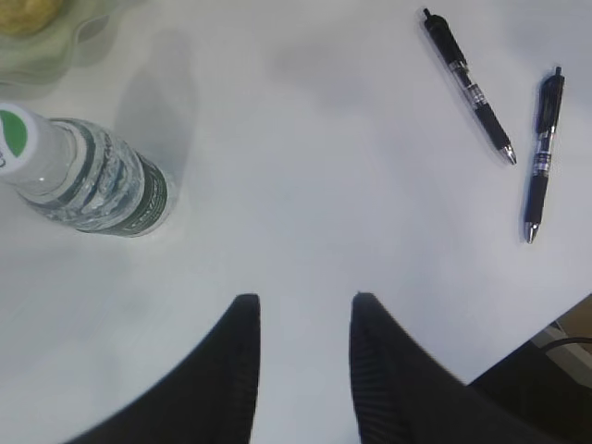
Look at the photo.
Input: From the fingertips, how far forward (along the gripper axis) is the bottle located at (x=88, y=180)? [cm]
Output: 12.4 cm
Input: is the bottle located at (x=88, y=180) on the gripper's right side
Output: no
